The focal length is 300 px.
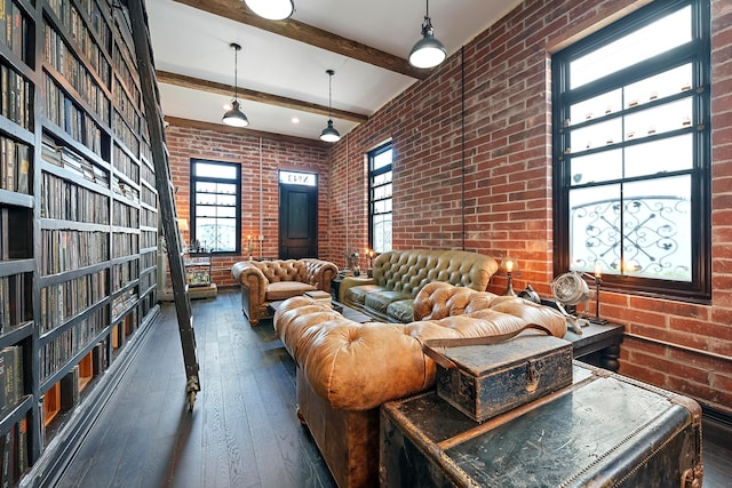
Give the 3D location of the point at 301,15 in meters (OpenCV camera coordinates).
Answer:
(-0.63, -2.23, 2.89)

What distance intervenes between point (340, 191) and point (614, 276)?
16.6ft

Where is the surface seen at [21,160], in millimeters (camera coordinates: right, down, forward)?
(-1402, -340, 1208)

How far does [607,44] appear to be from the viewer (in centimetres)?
228

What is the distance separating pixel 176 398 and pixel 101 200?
4.84 ft

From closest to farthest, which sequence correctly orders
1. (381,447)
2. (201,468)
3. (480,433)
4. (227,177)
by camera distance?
(480,433) → (381,447) → (201,468) → (227,177)

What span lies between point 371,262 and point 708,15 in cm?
430

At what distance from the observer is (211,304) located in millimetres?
4750

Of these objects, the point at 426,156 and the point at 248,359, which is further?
the point at 426,156

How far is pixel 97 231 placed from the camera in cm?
203

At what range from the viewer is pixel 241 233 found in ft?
20.6

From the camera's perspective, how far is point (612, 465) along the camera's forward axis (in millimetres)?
661

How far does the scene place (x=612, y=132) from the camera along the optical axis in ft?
7.39

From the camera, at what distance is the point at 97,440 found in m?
1.57

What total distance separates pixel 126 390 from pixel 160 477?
1080mm

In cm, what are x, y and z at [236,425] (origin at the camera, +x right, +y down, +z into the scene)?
(-74, 103, 169)

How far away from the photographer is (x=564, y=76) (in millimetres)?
2531

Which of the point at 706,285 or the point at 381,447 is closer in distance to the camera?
the point at 381,447

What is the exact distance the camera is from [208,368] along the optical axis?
2420mm

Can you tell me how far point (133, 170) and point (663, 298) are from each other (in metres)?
4.50

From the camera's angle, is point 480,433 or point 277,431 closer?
point 480,433

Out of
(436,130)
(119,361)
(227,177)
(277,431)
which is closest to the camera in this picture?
(277,431)

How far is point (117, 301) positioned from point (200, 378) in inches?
37.8
